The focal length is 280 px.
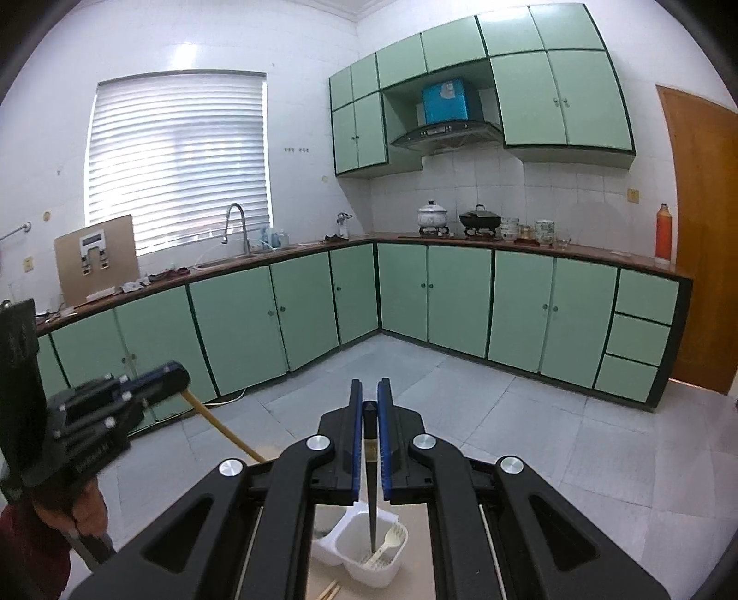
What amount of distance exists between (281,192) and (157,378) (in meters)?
2.162

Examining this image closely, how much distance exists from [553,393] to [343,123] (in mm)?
2515

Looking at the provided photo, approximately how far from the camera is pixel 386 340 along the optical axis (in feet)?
7.081

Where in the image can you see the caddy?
(370, 565)

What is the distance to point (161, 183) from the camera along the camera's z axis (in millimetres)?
1338

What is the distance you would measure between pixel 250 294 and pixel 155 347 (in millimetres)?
603

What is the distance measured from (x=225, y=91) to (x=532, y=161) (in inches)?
88.99

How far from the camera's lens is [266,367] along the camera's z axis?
158.5cm

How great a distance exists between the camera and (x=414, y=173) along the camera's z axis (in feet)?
7.271

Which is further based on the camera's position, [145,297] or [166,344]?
[166,344]

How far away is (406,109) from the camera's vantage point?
6.125ft

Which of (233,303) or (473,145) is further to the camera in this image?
(473,145)

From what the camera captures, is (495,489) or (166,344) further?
(166,344)

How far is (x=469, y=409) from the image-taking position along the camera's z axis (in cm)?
130.4

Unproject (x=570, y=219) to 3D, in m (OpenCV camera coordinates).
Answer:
(1.321, -0.618, 1.435)

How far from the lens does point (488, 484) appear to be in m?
0.063

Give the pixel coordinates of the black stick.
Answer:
(370, 484)

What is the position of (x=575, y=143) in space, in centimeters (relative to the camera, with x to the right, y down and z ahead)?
(104.5, -86.3, 94.8)

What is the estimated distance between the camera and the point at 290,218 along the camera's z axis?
2.086 m
